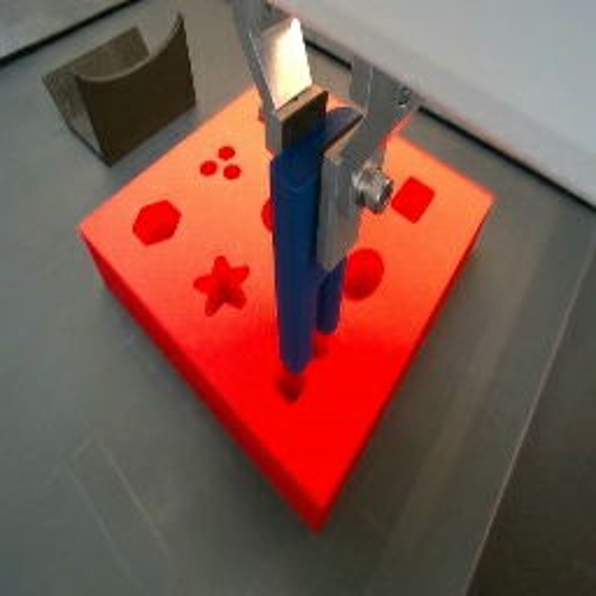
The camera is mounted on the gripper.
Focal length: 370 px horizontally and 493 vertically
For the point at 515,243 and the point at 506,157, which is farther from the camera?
The point at 506,157

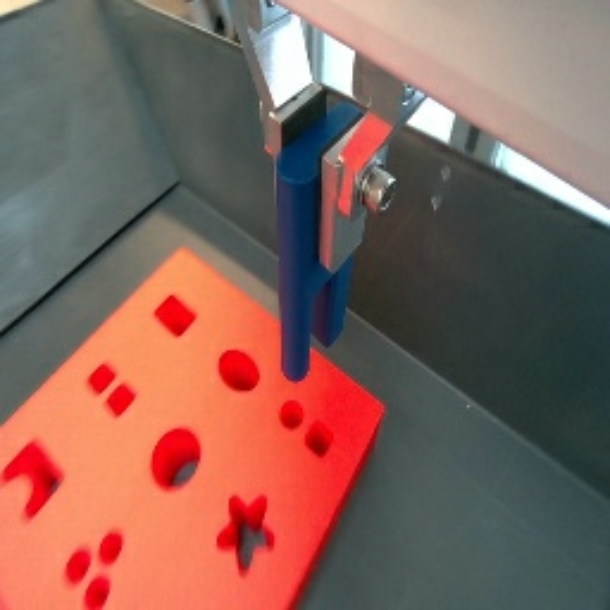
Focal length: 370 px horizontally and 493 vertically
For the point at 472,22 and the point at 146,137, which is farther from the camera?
The point at 146,137

